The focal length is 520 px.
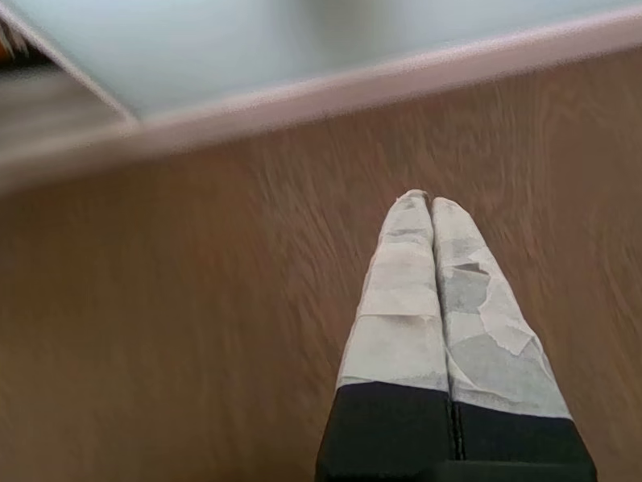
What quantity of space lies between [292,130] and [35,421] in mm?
553

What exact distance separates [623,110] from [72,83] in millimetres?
814

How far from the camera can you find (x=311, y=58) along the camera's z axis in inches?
26.37

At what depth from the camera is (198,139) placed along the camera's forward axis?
31.86 inches

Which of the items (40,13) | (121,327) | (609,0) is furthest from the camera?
(121,327)

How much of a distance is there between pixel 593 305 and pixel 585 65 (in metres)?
0.372

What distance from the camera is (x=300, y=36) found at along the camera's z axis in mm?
625

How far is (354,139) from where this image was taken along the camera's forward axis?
2.579 feet

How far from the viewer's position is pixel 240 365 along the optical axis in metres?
0.736

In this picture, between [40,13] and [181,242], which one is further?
[181,242]

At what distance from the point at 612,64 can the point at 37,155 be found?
87.0 centimetres

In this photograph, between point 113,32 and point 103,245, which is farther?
point 103,245

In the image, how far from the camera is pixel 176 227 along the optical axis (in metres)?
0.798

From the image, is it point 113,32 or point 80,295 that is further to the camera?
point 80,295

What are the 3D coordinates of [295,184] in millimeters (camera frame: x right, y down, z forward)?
(-36, -84, 784)

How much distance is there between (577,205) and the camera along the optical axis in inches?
27.96

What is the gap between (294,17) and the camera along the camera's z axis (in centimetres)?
58.8

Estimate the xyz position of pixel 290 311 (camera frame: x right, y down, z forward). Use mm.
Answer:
(-41, 100, 742)

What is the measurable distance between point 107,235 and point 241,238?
0.205 m

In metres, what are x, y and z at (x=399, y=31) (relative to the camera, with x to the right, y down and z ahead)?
(0.102, -0.266, 0.646)

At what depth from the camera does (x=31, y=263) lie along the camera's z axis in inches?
32.22

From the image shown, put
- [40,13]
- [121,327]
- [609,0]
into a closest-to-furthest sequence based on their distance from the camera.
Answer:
[40,13]
[609,0]
[121,327]
